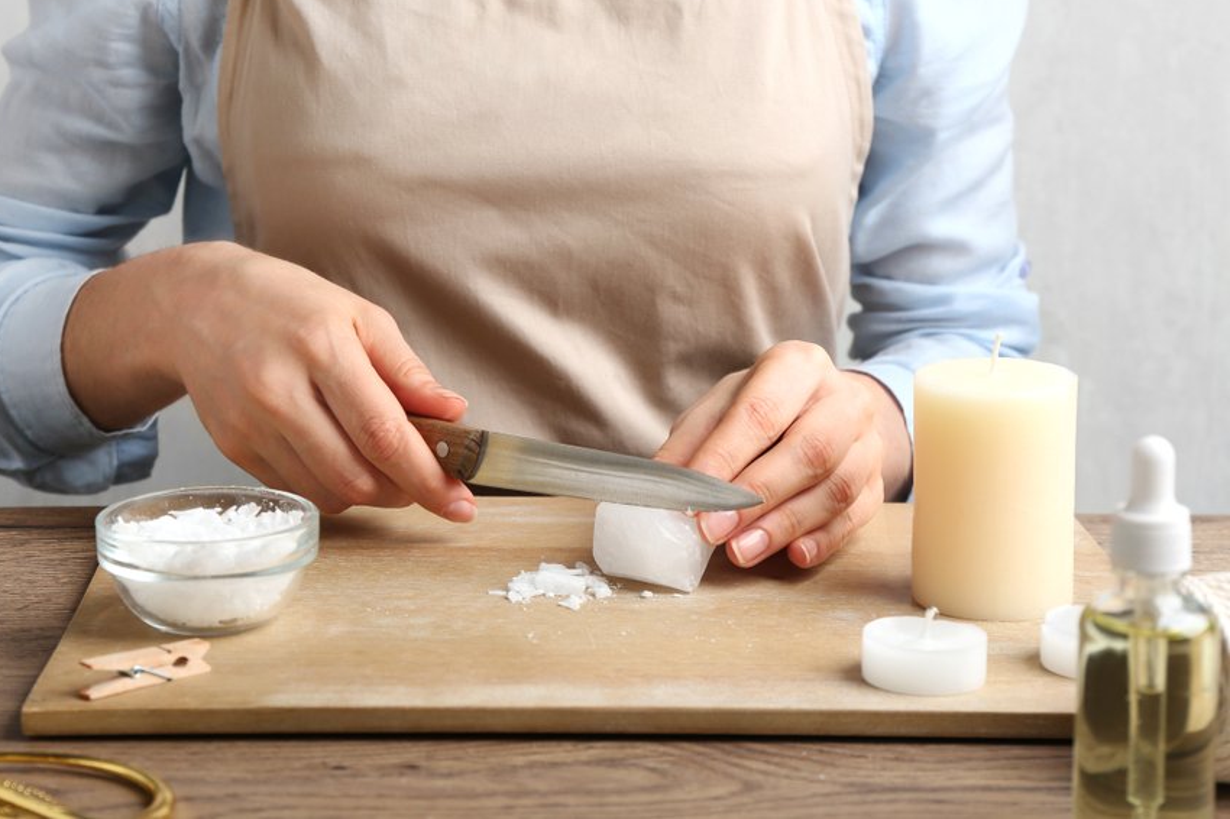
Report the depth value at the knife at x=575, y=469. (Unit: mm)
1120 millimeters
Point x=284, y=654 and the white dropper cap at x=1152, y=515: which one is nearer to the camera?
the white dropper cap at x=1152, y=515
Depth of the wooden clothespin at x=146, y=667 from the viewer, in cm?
103.0 centimeters
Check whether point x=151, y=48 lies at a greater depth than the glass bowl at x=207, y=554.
yes
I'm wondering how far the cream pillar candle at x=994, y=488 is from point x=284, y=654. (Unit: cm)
31.7 centimeters
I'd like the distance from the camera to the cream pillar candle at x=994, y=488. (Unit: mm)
1080 millimeters
